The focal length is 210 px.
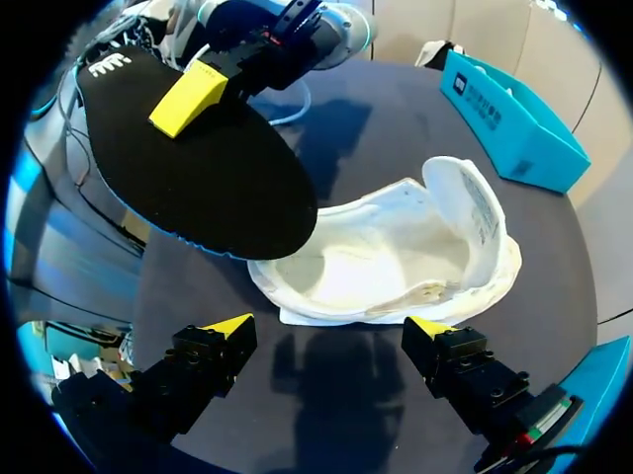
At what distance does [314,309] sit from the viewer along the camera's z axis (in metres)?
0.133

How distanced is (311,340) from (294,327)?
0.89 inches

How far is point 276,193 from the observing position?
0.100 m

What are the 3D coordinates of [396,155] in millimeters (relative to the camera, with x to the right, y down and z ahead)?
(104, -139, 299)

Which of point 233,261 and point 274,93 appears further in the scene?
point 274,93

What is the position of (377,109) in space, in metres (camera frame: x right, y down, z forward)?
(0.097, -0.279, 0.362)

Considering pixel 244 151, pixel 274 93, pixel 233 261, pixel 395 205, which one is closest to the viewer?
pixel 244 151

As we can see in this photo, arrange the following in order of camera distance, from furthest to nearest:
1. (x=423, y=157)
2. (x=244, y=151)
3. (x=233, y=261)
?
(x=423, y=157)
(x=233, y=261)
(x=244, y=151)

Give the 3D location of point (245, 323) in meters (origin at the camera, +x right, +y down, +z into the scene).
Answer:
(-0.040, 0.038, 0.086)

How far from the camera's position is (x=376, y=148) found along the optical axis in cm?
30.7

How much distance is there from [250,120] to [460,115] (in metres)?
0.511

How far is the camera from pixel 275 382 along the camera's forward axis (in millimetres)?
181

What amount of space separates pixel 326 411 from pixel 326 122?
17.32 inches

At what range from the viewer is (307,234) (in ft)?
0.363

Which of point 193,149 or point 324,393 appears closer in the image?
point 193,149

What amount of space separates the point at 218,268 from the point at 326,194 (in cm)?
17.4

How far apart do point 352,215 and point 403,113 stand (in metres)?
0.343

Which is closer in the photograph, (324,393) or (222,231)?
(222,231)

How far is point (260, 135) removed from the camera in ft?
0.317

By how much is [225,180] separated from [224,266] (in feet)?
0.610

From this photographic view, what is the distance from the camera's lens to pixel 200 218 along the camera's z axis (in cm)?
7.6

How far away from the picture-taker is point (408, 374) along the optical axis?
0.581 feet

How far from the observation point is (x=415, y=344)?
3.53 inches
